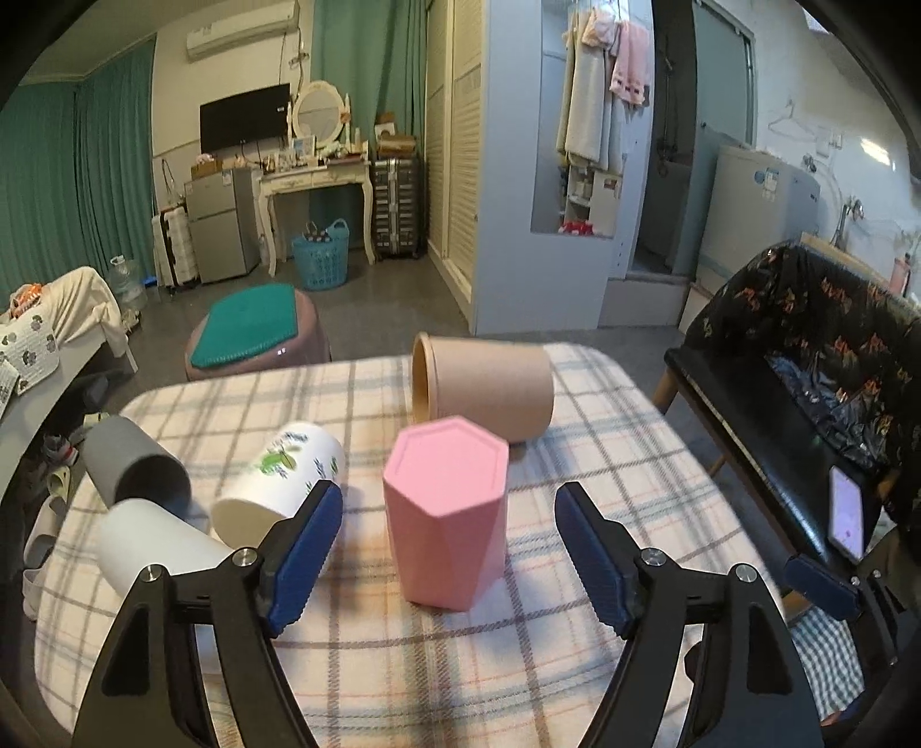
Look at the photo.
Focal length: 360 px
From the viewpoint of this photo, the green cushion is 21.5 in away.
The width across the pink hexagonal cup @ (446, 468) works out to 1.9 in.
Of the tan cup @ (500, 385) and the pink hexagonal cup @ (446, 468), the one in front from the camera's view is the pink hexagonal cup.
